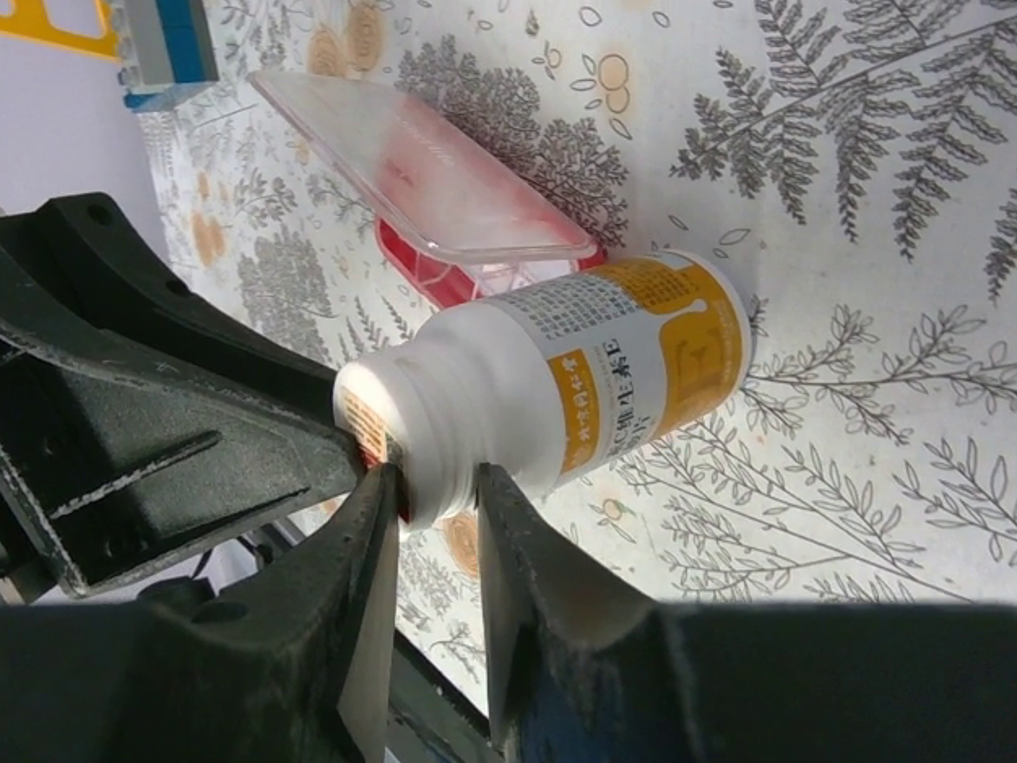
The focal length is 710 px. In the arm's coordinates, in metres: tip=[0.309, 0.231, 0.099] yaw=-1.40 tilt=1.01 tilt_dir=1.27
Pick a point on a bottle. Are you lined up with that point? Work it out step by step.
Bottle: at (559, 369)
Where the gripper would land if lowered vertically: (439, 475)
Error right in the picture ≈ 0.002 m
Error up in the picture ≈ 0.017 m
Picture right, in the arm's axes = (cos(yaw), sin(yaw)) = (cos(-1.40), sin(-1.40)) = (0.170, -0.985)
Picture up, in the arm's axes = (-sin(yaw), cos(yaw)) = (0.985, 0.170)
Move = error right × picture right + error up × picture up = 0.002 × (0.170, -0.985) + 0.017 × (0.985, 0.170) = (0.017, 0.001) m
Goal = tip + move = (0.309, 0.231) + (0.017, 0.001) = (0.326, 0.232) m
Distance to move = √(0.017² + 0.001²) = 0.017 m
Lined up (within 0.02 m)? 0.017 < 0.02, so yes
